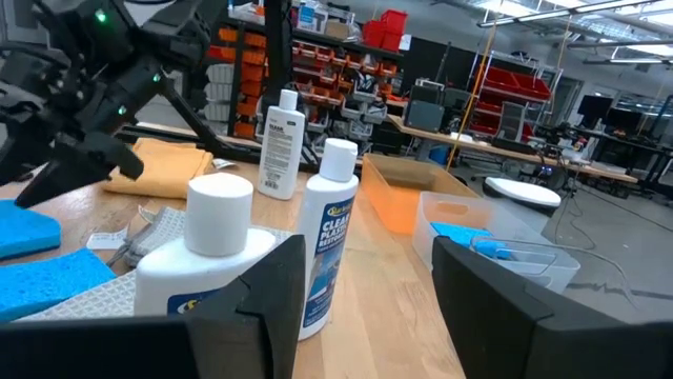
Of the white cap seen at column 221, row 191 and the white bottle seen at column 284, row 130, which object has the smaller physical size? the white cap
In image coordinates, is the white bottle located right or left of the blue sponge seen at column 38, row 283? right
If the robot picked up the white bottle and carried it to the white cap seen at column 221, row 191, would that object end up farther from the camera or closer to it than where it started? closer
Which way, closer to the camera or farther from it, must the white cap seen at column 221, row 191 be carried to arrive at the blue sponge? farther
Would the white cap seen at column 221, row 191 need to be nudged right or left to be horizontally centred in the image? right
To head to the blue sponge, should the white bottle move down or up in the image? down
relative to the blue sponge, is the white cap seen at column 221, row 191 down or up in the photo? up
